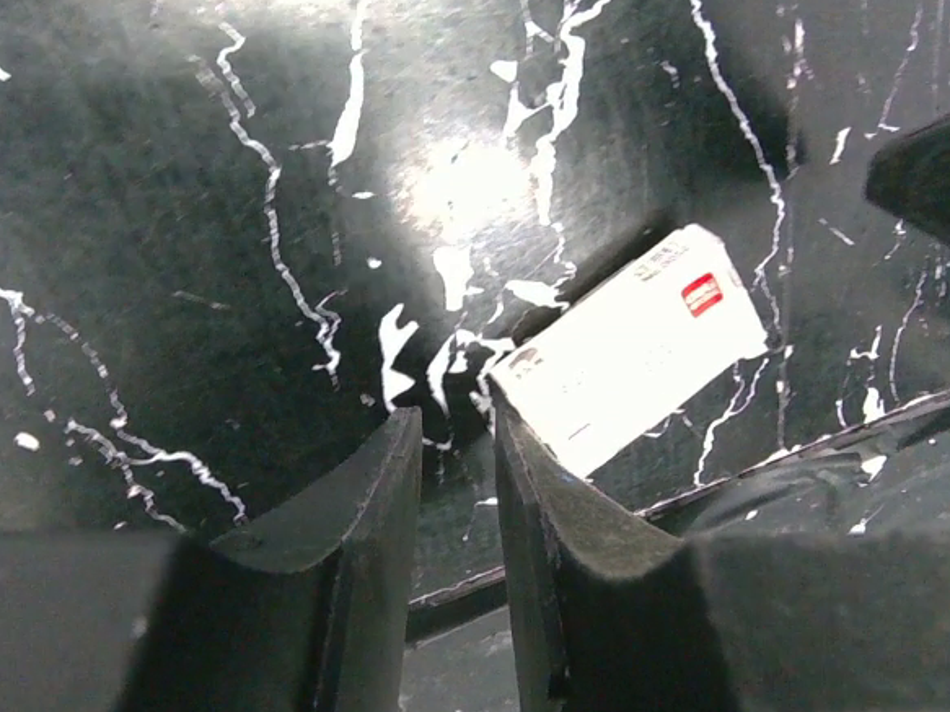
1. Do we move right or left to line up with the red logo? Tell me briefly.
Should be right.
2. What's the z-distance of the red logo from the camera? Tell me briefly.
Roughly 14 centimeters.
